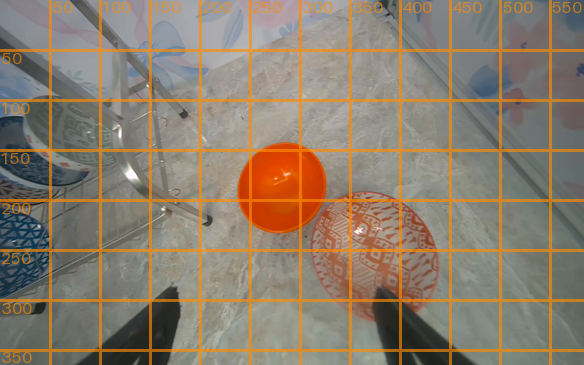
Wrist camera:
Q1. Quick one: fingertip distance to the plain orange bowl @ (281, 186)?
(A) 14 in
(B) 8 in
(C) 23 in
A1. B

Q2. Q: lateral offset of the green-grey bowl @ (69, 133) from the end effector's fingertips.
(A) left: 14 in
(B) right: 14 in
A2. A

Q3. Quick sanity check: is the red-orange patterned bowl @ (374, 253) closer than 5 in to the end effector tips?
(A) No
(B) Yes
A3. A

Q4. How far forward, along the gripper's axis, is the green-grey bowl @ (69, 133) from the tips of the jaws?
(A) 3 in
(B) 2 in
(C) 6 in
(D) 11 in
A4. D

